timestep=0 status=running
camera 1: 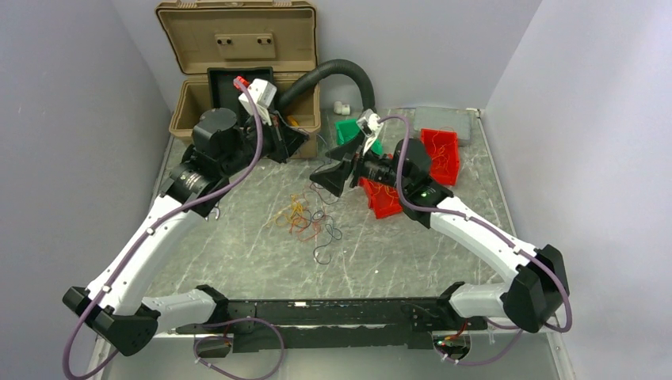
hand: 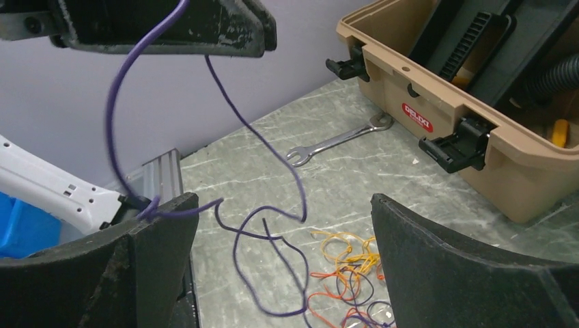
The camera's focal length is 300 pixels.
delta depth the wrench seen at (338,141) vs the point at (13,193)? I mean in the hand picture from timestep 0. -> It's 22.8 cm farther away.
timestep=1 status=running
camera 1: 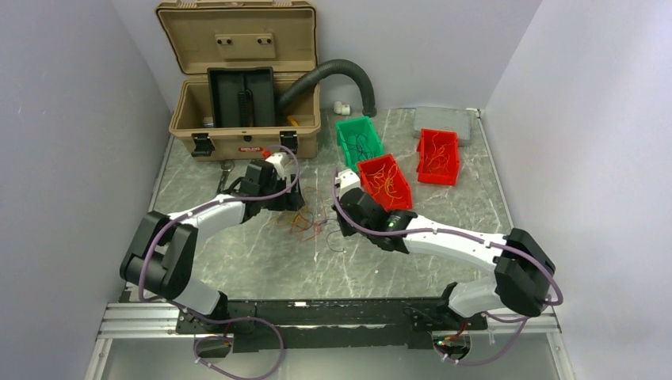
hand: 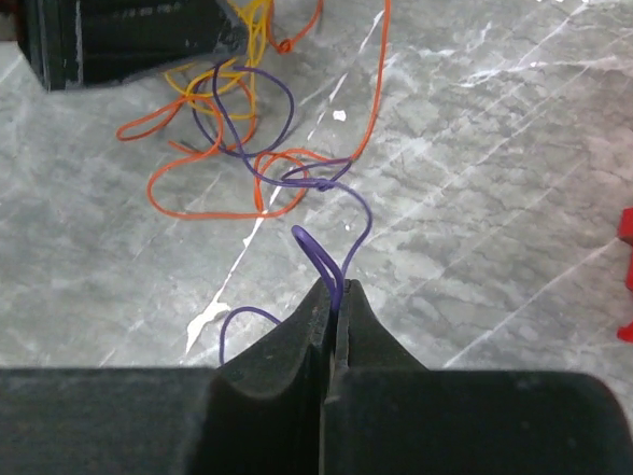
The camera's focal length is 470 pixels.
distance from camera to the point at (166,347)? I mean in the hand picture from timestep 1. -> Around 26.7 cm.
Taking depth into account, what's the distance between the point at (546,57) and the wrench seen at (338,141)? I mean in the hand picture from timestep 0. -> Close to 34.4 cm.
